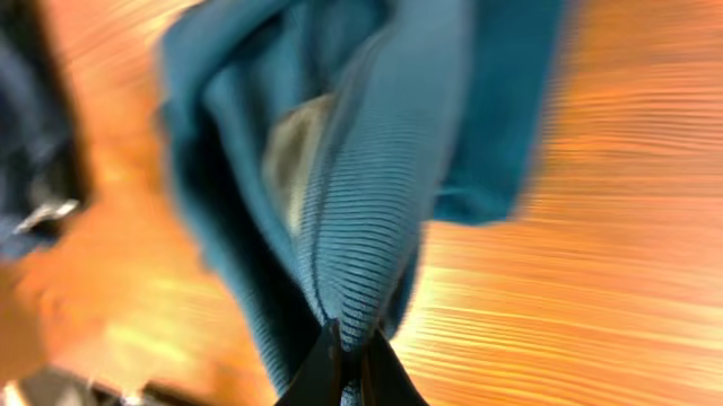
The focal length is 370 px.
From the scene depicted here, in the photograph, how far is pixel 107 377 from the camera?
67.9 centimetres

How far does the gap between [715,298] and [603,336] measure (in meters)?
0.065

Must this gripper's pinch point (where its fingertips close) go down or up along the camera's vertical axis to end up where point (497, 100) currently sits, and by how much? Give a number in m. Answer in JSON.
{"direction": "up", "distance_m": 0.095}

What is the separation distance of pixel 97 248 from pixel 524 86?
582mm

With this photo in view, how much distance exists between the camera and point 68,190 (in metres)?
0.449

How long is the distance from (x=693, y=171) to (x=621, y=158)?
0.033 metres

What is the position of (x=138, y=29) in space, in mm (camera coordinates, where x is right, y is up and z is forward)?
(-207, 162, 341)

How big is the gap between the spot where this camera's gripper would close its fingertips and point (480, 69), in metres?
0.178

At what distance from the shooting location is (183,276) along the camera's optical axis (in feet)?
1.474

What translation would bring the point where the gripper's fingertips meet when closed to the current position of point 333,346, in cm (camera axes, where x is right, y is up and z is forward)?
(-0.5, 0.5, -2.0)

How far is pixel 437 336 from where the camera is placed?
31.0 centimetres

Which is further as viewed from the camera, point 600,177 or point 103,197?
point 103,197

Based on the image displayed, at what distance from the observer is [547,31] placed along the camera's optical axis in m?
0.202

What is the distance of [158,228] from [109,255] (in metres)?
0.145

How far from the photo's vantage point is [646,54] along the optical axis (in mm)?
189

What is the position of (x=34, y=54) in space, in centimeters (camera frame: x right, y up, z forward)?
(-34.8, 15.9, 39.1)

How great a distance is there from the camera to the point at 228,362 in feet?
1.550

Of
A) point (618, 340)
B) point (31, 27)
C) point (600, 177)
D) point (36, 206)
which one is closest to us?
point (600, 177)

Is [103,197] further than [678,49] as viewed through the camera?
Yes

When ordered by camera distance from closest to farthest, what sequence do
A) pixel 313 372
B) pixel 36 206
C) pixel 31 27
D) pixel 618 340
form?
pixel 313 372 < pixel 618 340 < pixel 31 27 < pixel 36 206

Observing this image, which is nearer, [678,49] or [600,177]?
[678,49]

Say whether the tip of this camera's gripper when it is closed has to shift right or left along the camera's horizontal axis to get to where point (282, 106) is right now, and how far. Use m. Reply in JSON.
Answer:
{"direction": "left", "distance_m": 0.056}

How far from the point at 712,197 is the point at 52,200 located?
24.30 inches

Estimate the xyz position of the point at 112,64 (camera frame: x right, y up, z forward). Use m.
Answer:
(-0.254, 0.142, 0.375)

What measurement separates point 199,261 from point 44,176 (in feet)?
0.703

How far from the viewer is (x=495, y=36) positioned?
0.206 meters

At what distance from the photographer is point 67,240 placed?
559mm
